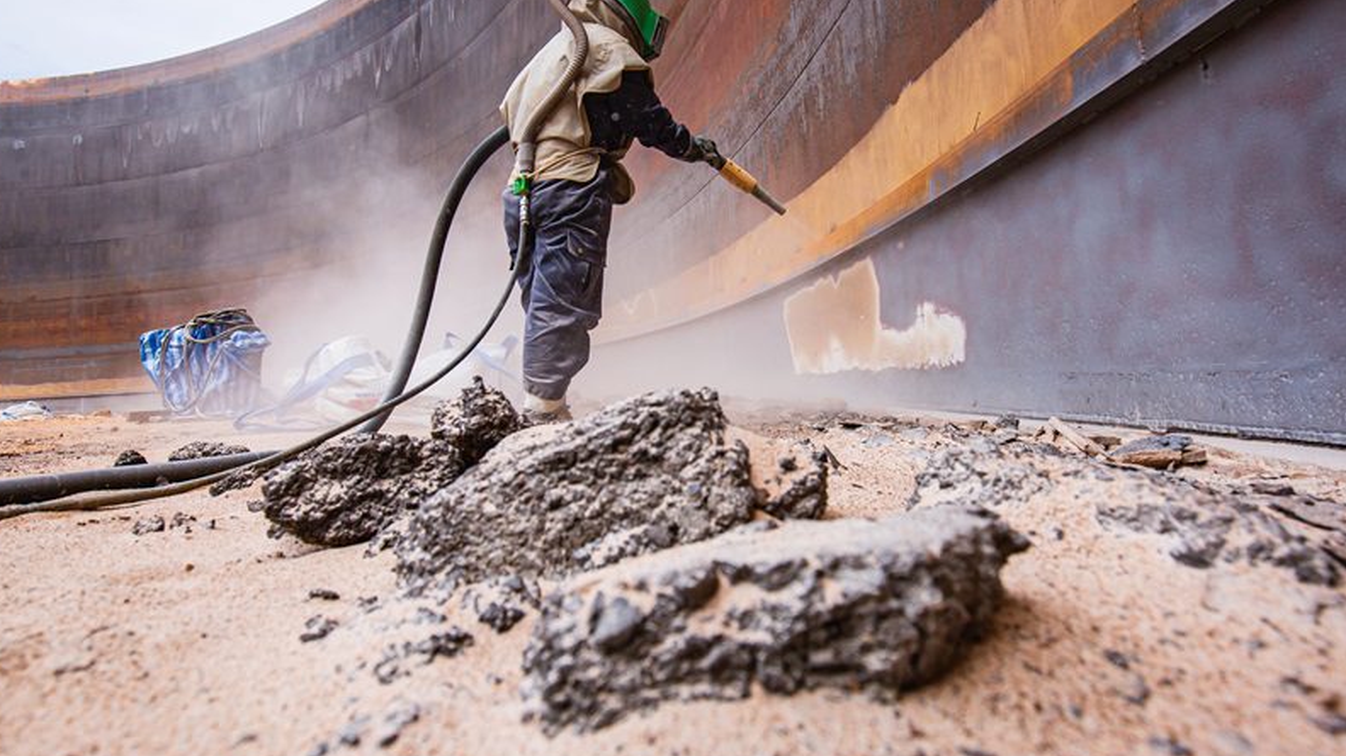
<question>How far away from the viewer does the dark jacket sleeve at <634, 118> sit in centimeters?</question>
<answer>308 centimeters</answer>
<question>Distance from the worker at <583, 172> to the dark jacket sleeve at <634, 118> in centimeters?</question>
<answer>30 centimeters</answer>
